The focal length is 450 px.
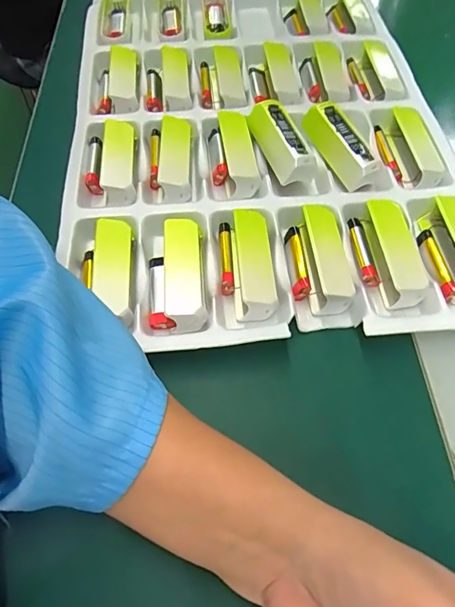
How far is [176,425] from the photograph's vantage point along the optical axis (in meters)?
0.22

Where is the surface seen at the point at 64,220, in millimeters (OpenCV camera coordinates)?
(-120, -61, 329)

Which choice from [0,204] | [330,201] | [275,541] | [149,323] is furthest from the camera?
[330,201]

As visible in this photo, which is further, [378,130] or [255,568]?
[378,130]

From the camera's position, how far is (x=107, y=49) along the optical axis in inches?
17.33

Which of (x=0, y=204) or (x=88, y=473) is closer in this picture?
(x=88, y=473)

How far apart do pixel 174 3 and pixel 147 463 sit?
1.604ft

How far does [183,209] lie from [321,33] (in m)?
0.28

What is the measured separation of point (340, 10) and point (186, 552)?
1.804 ft

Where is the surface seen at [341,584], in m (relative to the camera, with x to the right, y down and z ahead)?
(0.044, 0.108, 0.171)

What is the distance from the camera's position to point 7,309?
0.20 m

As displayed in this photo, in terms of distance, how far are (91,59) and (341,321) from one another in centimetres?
34.8

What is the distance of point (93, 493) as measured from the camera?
20.7cm

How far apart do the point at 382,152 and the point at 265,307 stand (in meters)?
0.20

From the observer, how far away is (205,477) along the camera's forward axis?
0.20 meters

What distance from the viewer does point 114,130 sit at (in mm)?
377

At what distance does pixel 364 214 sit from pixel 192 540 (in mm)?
253

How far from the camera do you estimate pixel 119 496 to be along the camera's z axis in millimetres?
209

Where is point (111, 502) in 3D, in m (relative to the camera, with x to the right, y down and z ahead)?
(-0.055, 0.095, 0.213)

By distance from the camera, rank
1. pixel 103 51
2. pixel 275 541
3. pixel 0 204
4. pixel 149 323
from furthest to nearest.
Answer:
pixel 103 51 > pixel 149 323 > pixel 0 204 > pixel 275 541

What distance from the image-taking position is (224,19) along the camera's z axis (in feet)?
1.55

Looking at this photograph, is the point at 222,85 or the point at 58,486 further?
the point at 222,85

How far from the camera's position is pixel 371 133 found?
391 mm
